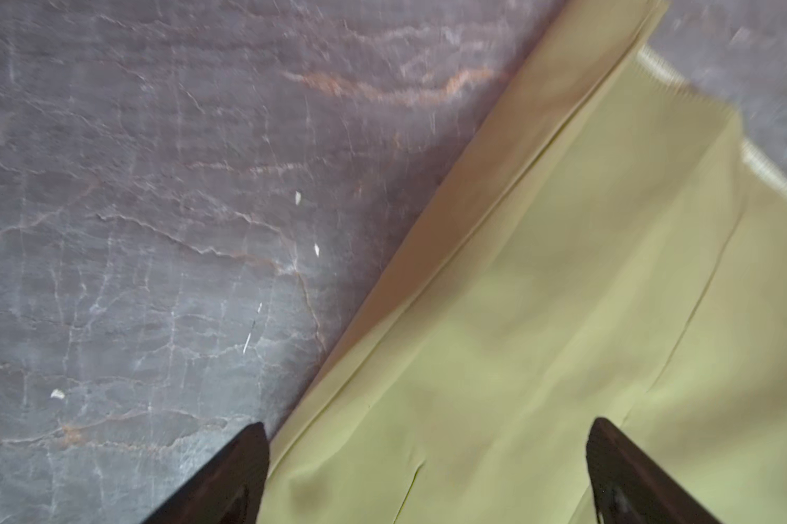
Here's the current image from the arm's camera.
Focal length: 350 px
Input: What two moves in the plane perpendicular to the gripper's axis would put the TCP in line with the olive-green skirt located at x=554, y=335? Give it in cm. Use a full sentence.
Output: The alignment correction needed for the olive-green skirt located at x=554, y=335 in the gripper frame is 7.9 cm to the right and 5.7 cm down.
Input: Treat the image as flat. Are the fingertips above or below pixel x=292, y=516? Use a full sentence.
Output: The fingertips appear above pixel x=292, y=516 in the image.
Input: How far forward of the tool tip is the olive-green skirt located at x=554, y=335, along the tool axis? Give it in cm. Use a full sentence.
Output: The along-axis distance from the fingertips to the olive-green skirt located at x=554, y=335 works out to 10.5 cm.
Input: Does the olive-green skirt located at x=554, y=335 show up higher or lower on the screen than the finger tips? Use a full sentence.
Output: In the picture, the olive-green skirt located at x=554, y=335 appears higher than the finger tips.
